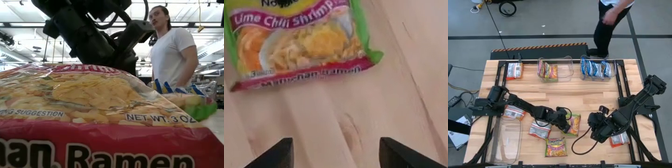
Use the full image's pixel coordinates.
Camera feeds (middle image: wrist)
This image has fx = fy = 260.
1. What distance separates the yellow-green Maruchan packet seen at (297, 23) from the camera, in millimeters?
Around 239 mm.
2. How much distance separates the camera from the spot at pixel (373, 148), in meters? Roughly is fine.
Roughly 0.27 m.
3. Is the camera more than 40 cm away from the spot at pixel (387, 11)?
no
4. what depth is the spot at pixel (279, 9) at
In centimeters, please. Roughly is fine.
24 cm.
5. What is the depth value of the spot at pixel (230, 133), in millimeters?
It's about 251 mm away.
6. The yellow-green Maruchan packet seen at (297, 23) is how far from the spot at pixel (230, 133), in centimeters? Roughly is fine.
About 13 cm, straight-line.
